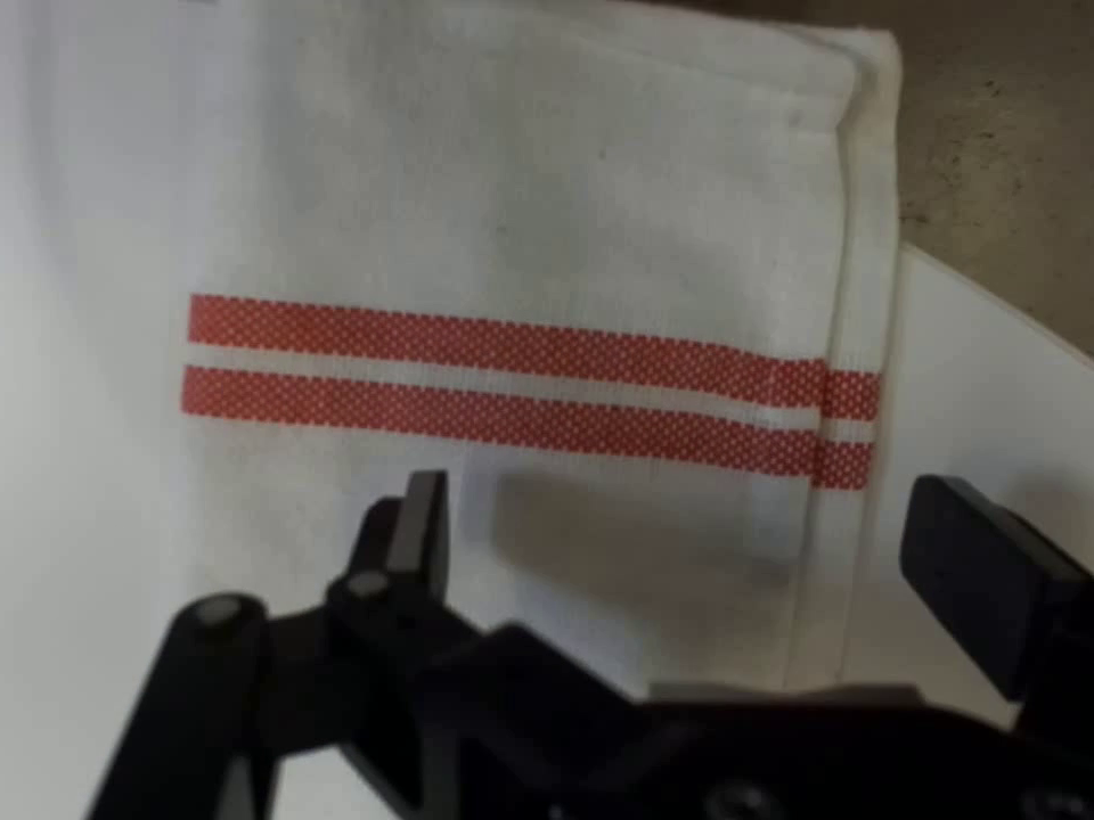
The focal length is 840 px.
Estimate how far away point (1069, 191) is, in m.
0.94
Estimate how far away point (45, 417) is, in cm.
17.2
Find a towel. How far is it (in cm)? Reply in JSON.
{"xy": [543, 260], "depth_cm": 17.1}
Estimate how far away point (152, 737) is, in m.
0.09
